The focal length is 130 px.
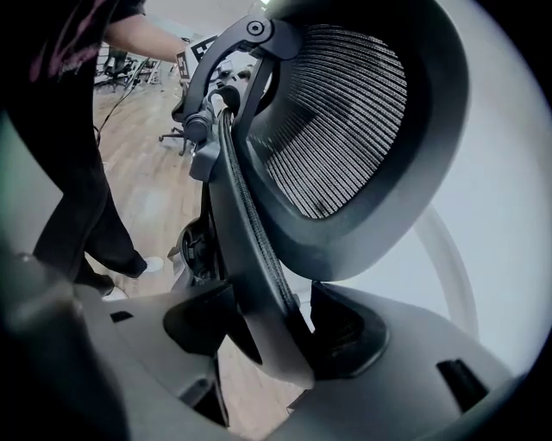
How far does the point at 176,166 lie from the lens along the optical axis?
4.016 ft

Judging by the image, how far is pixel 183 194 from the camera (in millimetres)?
1140

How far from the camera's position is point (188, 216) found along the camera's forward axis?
3.515ft

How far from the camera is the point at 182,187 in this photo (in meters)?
1.167

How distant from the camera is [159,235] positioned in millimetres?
807

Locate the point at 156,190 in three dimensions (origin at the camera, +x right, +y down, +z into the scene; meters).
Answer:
(-1.106, -0.255, 0.937)

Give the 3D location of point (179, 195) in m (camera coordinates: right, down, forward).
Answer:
(-0.958, -0.232, 1.109)

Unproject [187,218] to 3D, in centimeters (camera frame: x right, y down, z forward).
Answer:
(-81.4, 0.0, 105.9)

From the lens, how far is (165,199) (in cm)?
97.3

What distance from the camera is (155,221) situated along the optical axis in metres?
0.824

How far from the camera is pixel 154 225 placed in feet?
2.650

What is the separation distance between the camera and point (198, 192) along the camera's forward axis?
1285 millimetres
